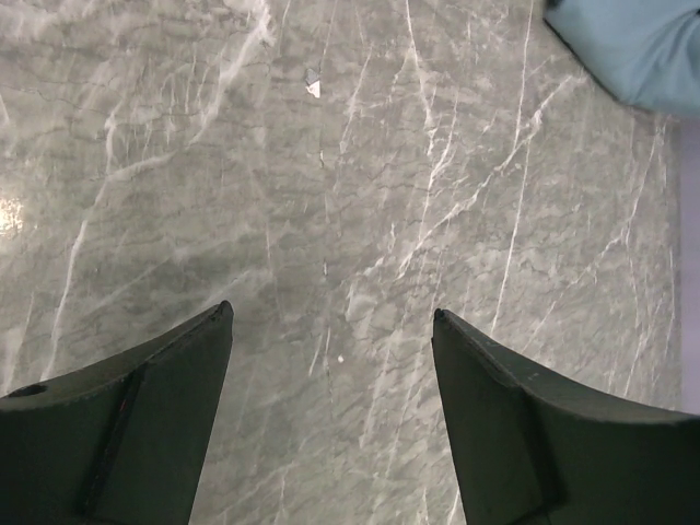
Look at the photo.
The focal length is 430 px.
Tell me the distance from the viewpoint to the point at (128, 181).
The point at (128, 181) is at a depth of 0.191 metres.
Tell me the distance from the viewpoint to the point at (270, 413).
The point at (270, 413) is at a depth of 0.232 metres.
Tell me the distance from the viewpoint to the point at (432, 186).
The point at (432, 186) is at a depth of 0.303 metres.
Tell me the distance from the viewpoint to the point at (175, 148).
The point at (175, 148) is at a depth of 0.202 metres.
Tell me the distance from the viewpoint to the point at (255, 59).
The point at (255, 59) is at a depth of 0.225 metres.
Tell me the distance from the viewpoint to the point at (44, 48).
The point at (44, 48) is at a depth of 0.172 metres.
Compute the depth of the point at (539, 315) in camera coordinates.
The camera sees the point at (539, 315) at a depth of 0.386 metres.
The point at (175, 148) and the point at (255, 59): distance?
A string stretched from the point at (175, 148) to the point at (255, 59) would measure 0.066 metres.
